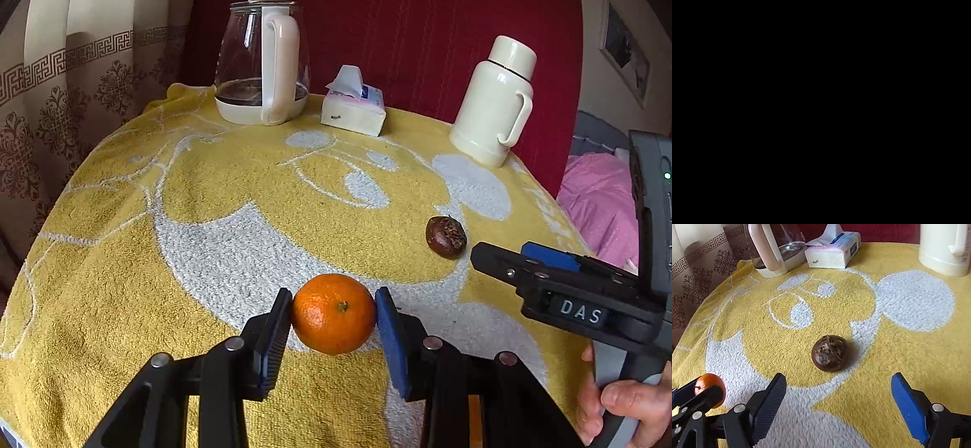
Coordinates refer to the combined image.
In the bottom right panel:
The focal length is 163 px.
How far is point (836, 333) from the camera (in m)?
0.21
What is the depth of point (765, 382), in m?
0.18
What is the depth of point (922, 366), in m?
0.16
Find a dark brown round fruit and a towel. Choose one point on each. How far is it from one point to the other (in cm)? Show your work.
Dark brown round fruit: at (830, 353), depth ≈ 16.5 cm
Towel: at (932, 358), depth ≈ 15.9 cm
Offset across the image ≈ 11.4 cm
Depth offset = 16.5 − 15.9 = 0.6 cm
Total distance = √(offset across the image² + depth offset²) = √(11.4² + 0.6²) = 11.4 cm
